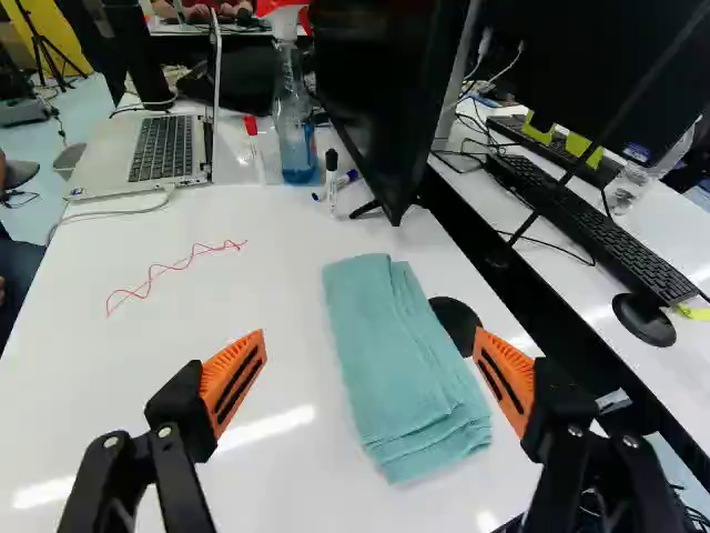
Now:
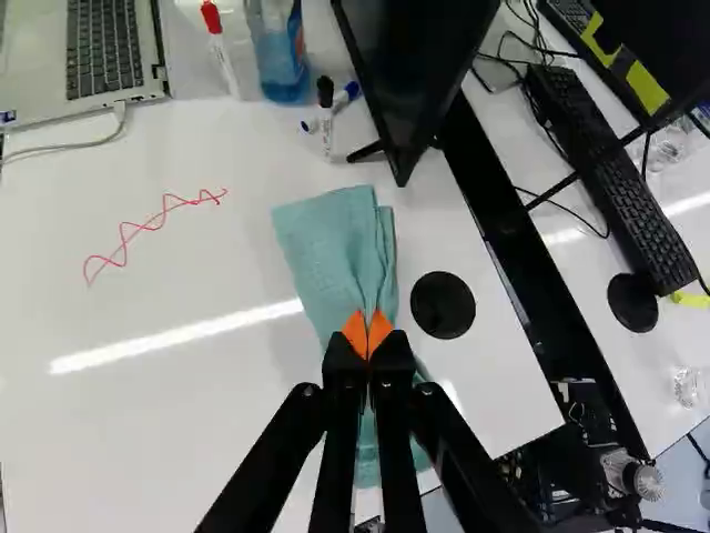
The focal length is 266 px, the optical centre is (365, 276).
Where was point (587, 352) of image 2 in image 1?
[615, 371]
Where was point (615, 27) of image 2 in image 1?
[543, 113]
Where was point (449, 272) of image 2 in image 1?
[452, 298]
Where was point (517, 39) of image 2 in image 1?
[475, 142]
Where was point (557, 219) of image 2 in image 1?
[543, 253]
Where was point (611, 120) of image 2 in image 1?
[564, 181]
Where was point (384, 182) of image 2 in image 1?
[382, 230]
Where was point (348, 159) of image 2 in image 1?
[350, 216]
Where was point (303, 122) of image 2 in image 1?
[314, 193]
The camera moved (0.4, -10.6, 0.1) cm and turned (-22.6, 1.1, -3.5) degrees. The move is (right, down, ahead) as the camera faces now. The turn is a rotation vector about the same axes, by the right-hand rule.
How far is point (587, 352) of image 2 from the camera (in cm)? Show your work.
Same point in image 1: (615, 371)
Lens distortion: small
Without the rotation = (615, 371) rotated by (22.6, -1.1, 3.5) degrees = (587, 275)
Shift in y = 275 - 352 = -77 px
Pixels from centre = 275 - 276 = -1 px
Depth = (focal length × move down - pixels from centre × move ahead) / shift = (266 × (-10.6) - (-1) × 0.1) / (-77) = (-2819.6 - (-0.1)) / (-77) = -2819.5 / (-77) = 36.6 cm
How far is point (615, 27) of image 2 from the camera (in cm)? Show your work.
Same point in image 1: (543, 113)
Lens distortion: too large to triangulate
Depth by eye ≈ 34.2 cm
